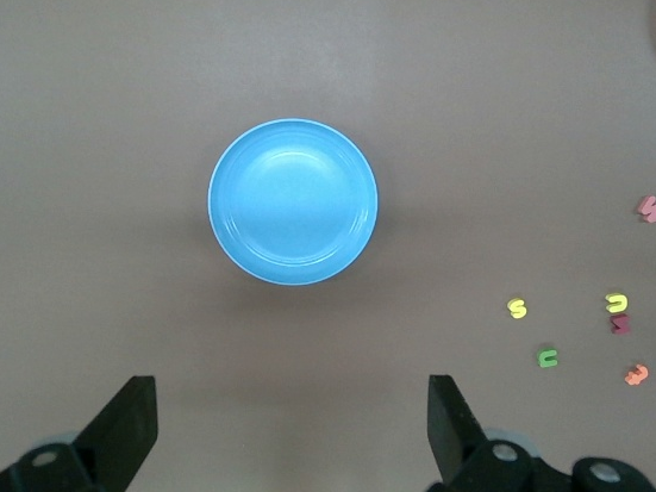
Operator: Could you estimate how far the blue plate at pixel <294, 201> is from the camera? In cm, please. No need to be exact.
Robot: 56 cm
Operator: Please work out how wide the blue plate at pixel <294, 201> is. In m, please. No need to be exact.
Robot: 0.20 m
